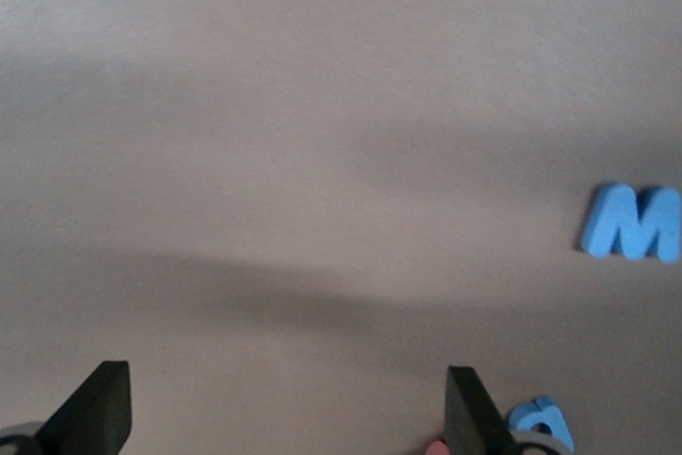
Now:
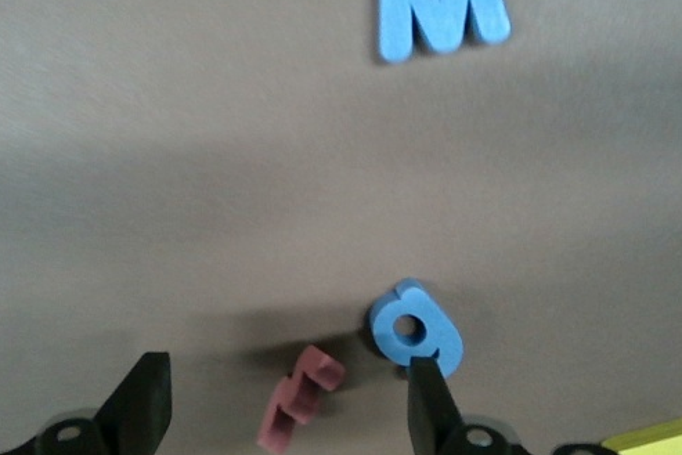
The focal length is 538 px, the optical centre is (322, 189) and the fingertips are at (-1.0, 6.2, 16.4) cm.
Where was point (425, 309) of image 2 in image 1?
[555, 421]
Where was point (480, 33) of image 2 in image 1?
[658, 253]
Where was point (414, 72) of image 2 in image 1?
[604, 264]
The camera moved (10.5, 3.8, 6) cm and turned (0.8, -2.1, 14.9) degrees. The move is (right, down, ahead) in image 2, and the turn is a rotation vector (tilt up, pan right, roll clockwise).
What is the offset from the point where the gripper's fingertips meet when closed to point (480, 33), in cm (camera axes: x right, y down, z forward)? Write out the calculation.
In image 1: (658, 253)
Lens distortion: small
With the camera's turn undone = (658, 253) rotated by (-0.8, 2.1, -14.9) degrees = (692, 169)
Parallax in x = 692 - 480 = 212 px
Pixels from centre = 692 - 322 = 370 px
Depth = (focal length * move right - pixels from centre * move ahead) / parallax = (538 * 10.5 - 370 * 6) / 212 = (5649 - 2220) / 212 = 3429 / 212 = 16.2 cm
Right of the camera = (x - centre x) * depth / focal length = (480 - 322) * 16.2 / 538 = 4.8 cm
Down from the camera = (y - centre y) * depth / focal length = (33 - 189) * 16.2 / 538 = -4.7 cm
Offset = (right, down, depth) - fingertips = (4.8, -4.7, 16.2) - (-1.0, 6.2, 16.4) = (5.8, -10.9, -0.2) cm
Would closing now pinch that exact spot? no
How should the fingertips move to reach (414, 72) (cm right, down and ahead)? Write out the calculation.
In image 1: (604, 264)
Lens distortion: small
With the camera's turn undone = (604, 264) rotated by (-0.8, 2.1, -14.9) degrees = (641, 194)
Parallax in x = 641 - 414 = 227 px
Pixels from centre = 641 - 322 = 319 px
Depth = (focal length * move right - pixels from centre * move ahead) / parallax = (538 * 10.5 - 319 * 6) / 227 = (5649 - 1914) / 227 = 3735 / 227 = 16.5 cm
Right of the camera = (x - centre x) * depth / focal length = (414 - 322) * 16.5 / 538 = 2.8 cm
Down from the camera = (y - centre y) * depth / focal length = (72 - 189) * 16.5 / 538 = -3.6 cm
Offset = (right, down, depth) - fingertips = (2.8, -3.6, 16.5) - (-1.0, 6.2, 16.4) = (3.8, -9.8, 0.1) cm
Would closing now pinch that exact spot? no
